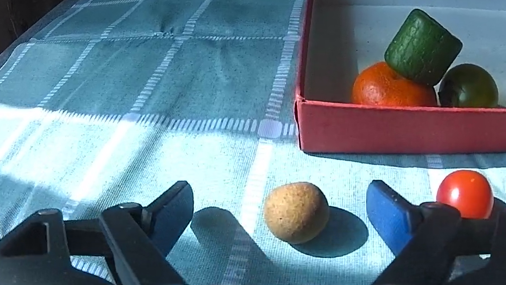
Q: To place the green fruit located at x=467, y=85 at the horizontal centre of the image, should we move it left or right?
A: left
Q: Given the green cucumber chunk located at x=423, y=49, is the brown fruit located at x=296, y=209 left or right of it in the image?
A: left
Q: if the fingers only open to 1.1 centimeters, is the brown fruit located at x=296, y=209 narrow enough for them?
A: no
